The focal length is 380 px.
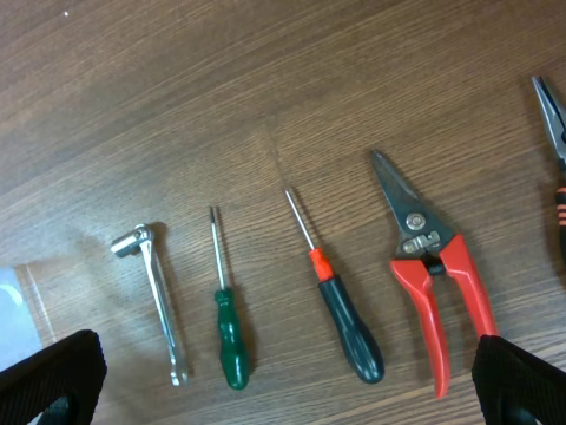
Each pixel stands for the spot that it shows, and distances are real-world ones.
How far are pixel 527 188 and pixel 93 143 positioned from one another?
344mm

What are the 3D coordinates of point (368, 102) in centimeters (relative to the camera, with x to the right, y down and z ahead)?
(6.3, -8.2, 28.2)

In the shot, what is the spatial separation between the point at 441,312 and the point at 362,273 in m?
0.06

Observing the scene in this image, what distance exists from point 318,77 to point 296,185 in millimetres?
85

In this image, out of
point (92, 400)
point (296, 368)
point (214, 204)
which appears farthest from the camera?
point (214, 204)

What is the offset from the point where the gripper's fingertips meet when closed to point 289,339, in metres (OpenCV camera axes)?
(0.004, 0.061, 0.192)

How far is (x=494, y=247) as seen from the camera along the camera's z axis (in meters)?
0.26

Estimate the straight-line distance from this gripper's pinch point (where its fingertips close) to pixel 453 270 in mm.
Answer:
190

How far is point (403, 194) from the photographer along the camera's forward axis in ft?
0.87

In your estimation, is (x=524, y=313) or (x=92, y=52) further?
(x=92, y=52)

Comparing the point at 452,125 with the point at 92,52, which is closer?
the point at 452,125

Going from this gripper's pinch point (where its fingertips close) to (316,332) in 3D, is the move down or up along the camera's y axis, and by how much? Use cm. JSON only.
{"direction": "down", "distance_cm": 5.4}

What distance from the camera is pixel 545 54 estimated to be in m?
0.26

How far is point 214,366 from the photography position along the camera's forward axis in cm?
30.1

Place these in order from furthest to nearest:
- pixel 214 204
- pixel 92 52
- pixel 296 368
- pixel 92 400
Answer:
pixel 92 52 → pixel 214 204 → pixel 296 368 → pixel 92 400

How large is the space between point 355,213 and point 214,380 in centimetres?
17.1

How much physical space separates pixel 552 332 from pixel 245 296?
0.695ft

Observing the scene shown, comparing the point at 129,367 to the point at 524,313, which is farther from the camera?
the point at 129,367

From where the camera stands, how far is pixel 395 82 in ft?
0.91

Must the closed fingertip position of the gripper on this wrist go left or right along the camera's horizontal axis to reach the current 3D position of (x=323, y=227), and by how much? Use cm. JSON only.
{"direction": "right", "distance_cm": 2.9}

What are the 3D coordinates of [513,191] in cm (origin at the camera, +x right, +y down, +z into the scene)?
(15.7, -1.4, 25.6)

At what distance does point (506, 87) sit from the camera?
0.26m

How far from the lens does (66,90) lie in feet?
1.13

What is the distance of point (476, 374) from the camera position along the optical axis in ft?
0.31

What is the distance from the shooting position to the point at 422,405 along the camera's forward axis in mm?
263

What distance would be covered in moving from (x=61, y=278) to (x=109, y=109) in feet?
0.51

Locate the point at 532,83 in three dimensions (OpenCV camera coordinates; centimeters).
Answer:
(17.0, -8.8, 25.6)
